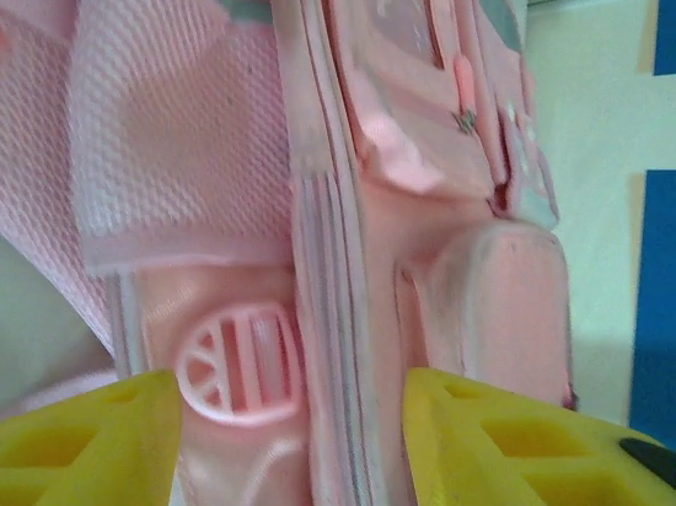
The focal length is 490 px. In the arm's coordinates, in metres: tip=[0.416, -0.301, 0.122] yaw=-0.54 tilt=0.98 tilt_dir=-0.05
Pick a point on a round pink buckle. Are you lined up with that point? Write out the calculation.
Round pink buckle: at (240, 362)
Going straight down, the gripper lands at: (146, 349)
Offset right in the image ≈ 0.023 m
Offset up in the image ≈ -0.007 m
Image right, in the arm's axes = (cos(yaw), sin(yaw)) = (cos(-0.54), sin(-0.54)) = (0.858, -0.514)
Image up, in the arm's axes = (-sin(yaw), cos(yaw)) = (0.514, 0.858)
Move = offset right * image right + offset up * image up = 0.023 * (0.858, -0.514) + (-0.007) * (0.514, 0.858) = (0.016, -0.018) m
New position = tip + move = (0.416, -0.301) + (0.016, -0.018) = (0.432, -0.319) m
Distance to move = sqrt(0.016^2 + (-0.018)^2) = 0.024 m
Lined up (within 0.02 m)? 0.024 >= 0.02, so no
